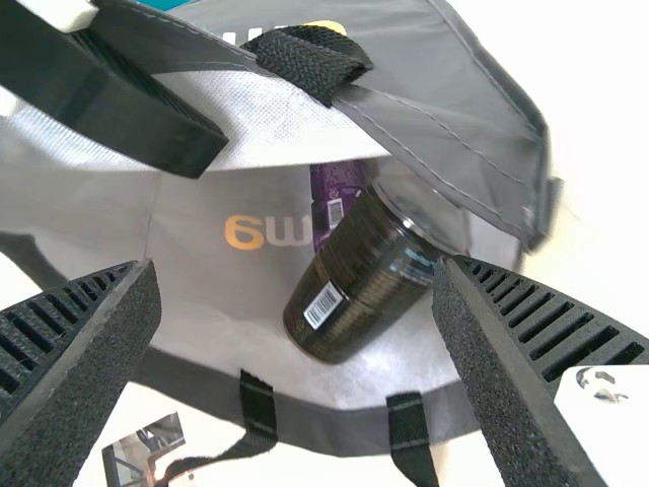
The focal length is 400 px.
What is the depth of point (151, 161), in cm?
14.3
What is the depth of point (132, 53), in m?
0.14
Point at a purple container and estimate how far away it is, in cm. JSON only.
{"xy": [338, 188], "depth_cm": 33.0}
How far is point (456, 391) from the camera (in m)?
0.25
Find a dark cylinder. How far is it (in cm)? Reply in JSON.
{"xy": [355, 274], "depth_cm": 24.5}
